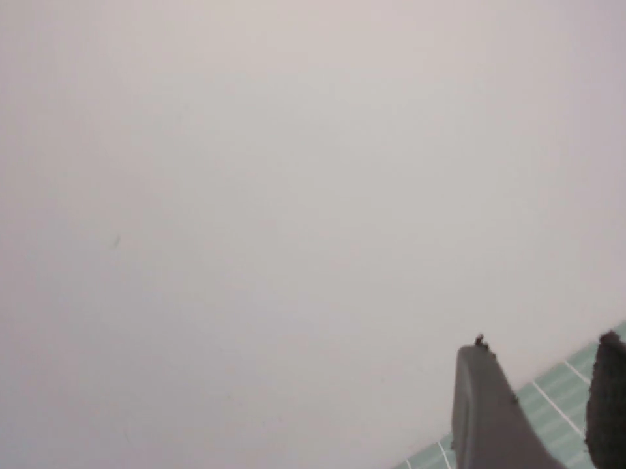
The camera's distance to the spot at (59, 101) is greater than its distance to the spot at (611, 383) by 56 centimetres.
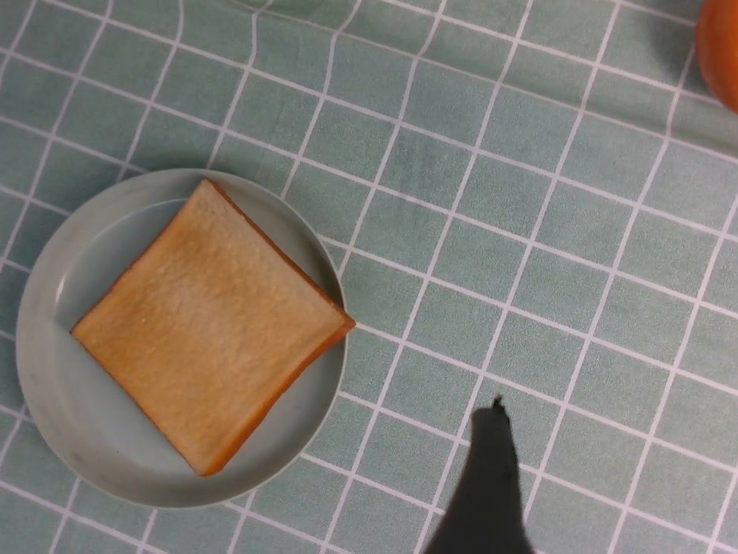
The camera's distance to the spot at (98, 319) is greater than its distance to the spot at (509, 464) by 29 centimetres.
